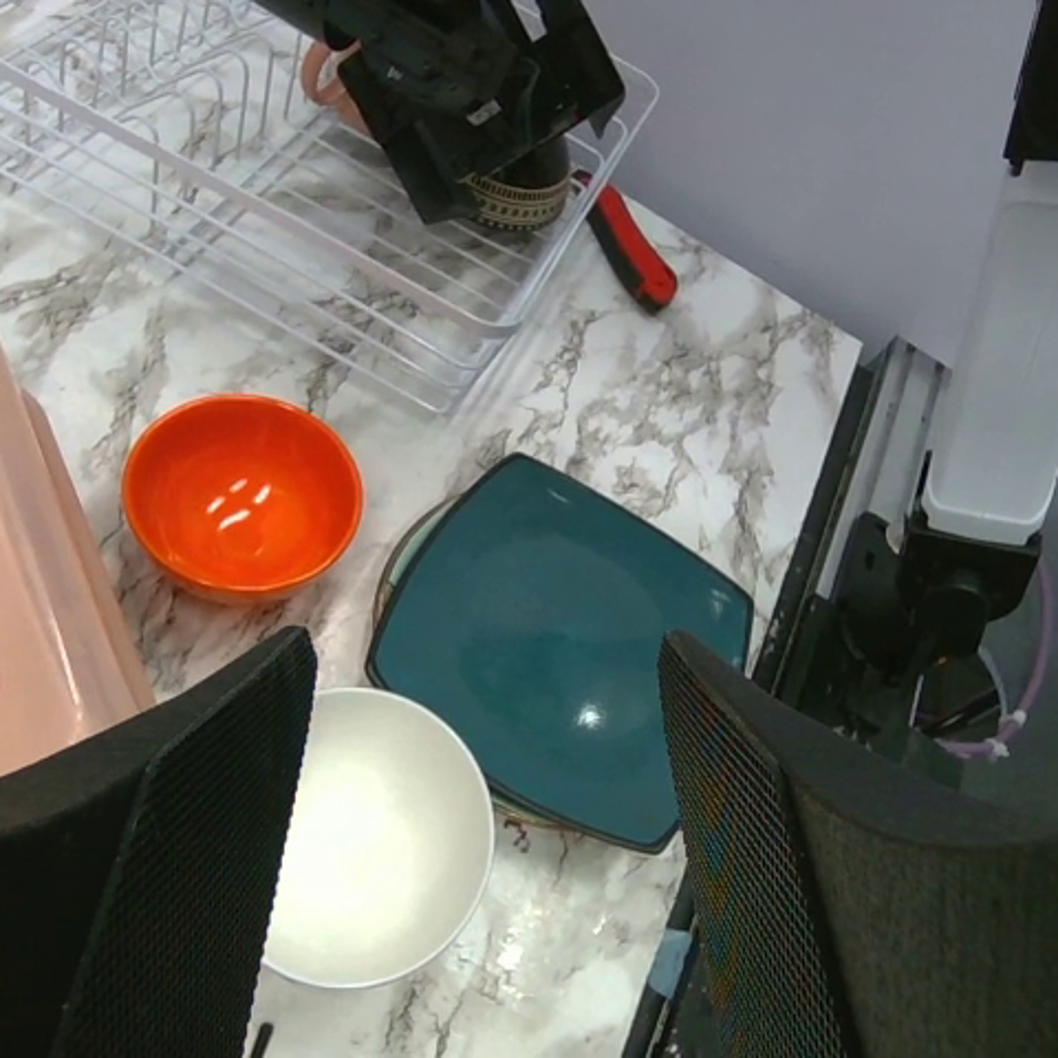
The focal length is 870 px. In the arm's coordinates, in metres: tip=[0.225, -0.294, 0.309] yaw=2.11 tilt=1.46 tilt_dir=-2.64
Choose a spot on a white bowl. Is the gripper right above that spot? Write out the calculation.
White bowl: pixel (373, 838)
Going straight down, the gripper lands at: (319, 922)
Error right in the image ≈ 0.021 m
Error up in the image ≈ 0.039 m
Image right, in the arm's axes = (cos(yaw), sin(yaw)) = (cos(2.11), sin(2.11)) = (-0.513, 0.858)
Image up, in the arm's axes = (-sin(yaw), cos(yaw)) = (-0.858, -0.513)
Move = error right · image right + error up · image up = 0.021 · (-0.513, 0.858) + 0.039 · (-0.858, -0.513) = (-0.044, -0.002) m
New position = tip + move = (0.225, -0.294) + (-0.044, -0.002) = (0.181, -0.296) m
Distance to move = √((-0.044)² + (-0.002)²) = 0.044 m
Lined up (within 0.02 m)? 0.044 ≥ 0.02, so no
